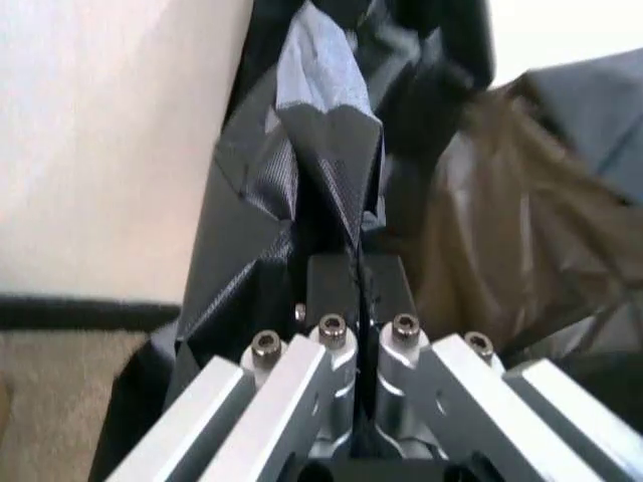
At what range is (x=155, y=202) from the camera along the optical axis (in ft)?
1.243

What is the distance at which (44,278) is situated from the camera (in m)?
0.389

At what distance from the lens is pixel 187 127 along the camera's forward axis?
1.133 ft

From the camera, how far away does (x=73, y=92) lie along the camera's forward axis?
11.80 inches

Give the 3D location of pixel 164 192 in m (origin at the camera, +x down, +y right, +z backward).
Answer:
(-0.043, -0.180, -0.376)

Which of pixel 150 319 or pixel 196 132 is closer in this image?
pixel 196 132

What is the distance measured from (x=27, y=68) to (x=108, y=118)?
63 millimetres

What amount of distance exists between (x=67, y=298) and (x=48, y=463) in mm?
143

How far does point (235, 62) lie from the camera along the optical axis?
0.328 m

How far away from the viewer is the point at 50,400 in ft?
1.239

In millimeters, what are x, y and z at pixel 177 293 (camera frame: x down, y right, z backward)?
(55, -201, -459)

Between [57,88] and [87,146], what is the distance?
46mm

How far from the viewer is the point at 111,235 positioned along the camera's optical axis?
1.259ft

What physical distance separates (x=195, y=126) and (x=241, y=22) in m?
0.094

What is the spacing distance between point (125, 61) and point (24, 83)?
0.278ft

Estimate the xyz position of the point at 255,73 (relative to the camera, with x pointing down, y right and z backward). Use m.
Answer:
(-0.111, -0.056, -0.287)

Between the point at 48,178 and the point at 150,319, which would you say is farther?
the point at 150,319

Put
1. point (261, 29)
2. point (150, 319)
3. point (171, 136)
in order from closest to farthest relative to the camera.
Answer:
point (261, 29) → point (171, 136) → point (150, 319)

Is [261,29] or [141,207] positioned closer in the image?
[261,29]

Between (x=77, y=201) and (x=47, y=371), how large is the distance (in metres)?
0.168

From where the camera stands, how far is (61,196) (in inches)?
13.57

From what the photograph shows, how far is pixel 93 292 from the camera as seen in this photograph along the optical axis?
0.420 metres

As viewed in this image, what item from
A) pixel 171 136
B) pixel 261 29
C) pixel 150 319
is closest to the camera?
pixel 261 29
